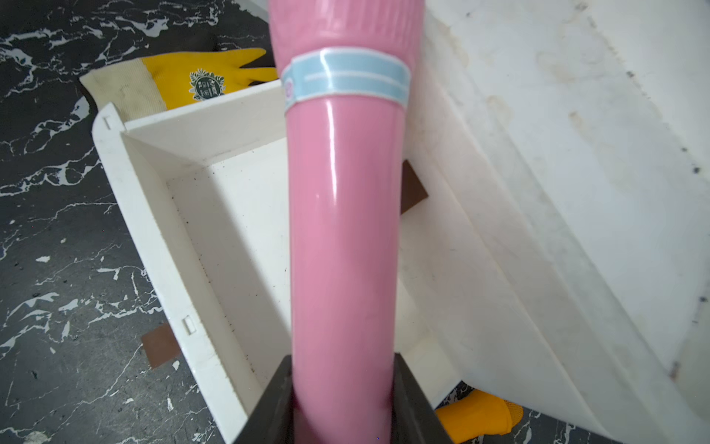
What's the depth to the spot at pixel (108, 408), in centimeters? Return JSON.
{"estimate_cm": 22.2}

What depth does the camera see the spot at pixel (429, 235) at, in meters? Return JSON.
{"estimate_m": 0.136}

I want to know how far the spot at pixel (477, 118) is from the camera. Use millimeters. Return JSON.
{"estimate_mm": 93}

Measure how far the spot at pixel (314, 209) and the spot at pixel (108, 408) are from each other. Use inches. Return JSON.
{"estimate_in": 11.8}

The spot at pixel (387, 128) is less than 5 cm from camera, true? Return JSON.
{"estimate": false}

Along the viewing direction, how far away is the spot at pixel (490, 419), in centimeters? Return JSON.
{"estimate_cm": 28.5}

